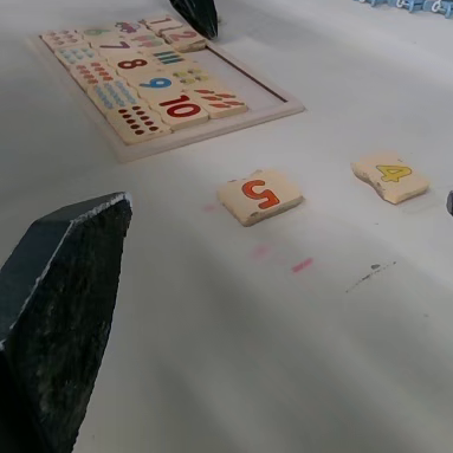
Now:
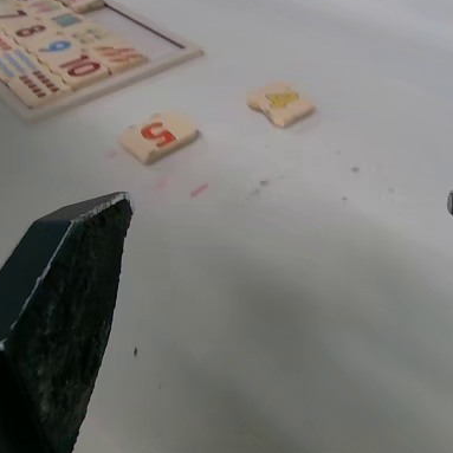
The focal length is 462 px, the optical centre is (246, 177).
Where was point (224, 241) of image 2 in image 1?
[332, 332]
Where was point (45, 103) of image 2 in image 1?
[142, 141]
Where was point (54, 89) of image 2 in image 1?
[153, 127]
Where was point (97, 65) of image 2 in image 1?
[197, 108]
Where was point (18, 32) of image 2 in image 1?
[120, 64]
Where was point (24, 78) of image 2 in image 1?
[123, 112]
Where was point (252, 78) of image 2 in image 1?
[358, 144]
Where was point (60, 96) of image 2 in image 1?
[158, 135]
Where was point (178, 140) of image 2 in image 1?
[281, 203]
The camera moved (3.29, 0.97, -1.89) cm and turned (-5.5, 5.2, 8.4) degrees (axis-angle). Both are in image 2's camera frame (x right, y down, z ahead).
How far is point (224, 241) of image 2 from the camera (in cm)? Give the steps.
Same point in image 1: (332, 332)
Lens distortion: small
Corrected for the turn = (332, 332) rotated by (5.5, -5.2, -8.4) degrees = (305, 272)
Shift in x = 305 − 224 = 81 px
Pixels from centre = 305 − 246 = 59 px
Depth = (focal length × move right − pixels from centre × move ahead) / shift = (462 × 3.29 − 59 × (-1.89)) / 81 = (1519.98 − (-111.51)) / 81 = 1631.49 / 81 = 20.1 cm
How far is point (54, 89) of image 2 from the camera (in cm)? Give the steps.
Same point in image 1: (153, 127)
Lens distortion: small
Corrected for the turn = (153, 127) rotated by (5.5, -5.2, -8.4) degrees = (97, 98)
Shift in x = 97 − 54 = 43 px
Pixels from centre = 97 − 246 = -149 px
Depth = (focal length × move right − pixels from centre × move ahead) / shift = (462 × 3.29 − (-149) × (-1.89)) / 43 = (1519.98 − 281.61) / 43 = 1238.37 / 43 = 28.8 cm
